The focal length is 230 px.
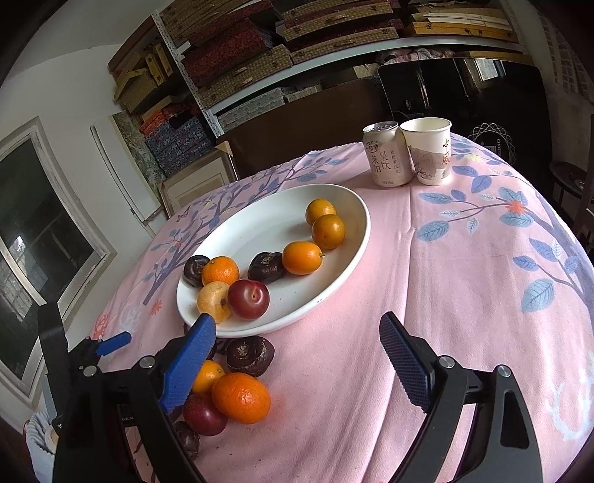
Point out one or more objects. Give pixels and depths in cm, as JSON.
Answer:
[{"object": "drink can", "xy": [386, 154], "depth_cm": 27.5}, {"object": "red plum", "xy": [248, 298], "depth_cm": 19.8}, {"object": "paper cup", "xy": [428, 150], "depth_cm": 23.3}, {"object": "white plate", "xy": [348, 268], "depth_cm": 18.1}]

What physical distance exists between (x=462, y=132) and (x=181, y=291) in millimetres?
1198

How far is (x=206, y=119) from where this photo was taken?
1.131 m

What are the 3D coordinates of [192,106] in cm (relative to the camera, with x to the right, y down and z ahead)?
(-71.7, -99.0, 119.0)

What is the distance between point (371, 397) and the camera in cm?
12.9

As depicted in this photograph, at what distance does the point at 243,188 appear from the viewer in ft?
1.790

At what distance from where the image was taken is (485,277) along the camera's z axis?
0.473 ft

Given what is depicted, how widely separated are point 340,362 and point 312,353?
0.087 feet

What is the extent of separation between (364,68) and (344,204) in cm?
103.3

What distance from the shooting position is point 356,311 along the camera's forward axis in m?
0.190

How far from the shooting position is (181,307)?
0.237 m

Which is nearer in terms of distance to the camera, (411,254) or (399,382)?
(399,382)

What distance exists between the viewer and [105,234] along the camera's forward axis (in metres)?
1.020

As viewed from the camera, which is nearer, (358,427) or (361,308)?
(358,427)

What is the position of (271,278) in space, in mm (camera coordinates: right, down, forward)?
(-29, 26, 239)

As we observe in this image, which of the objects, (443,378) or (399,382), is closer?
(443,378)

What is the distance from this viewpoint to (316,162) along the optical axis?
0.490 meters

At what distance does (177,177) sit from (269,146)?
0.666m
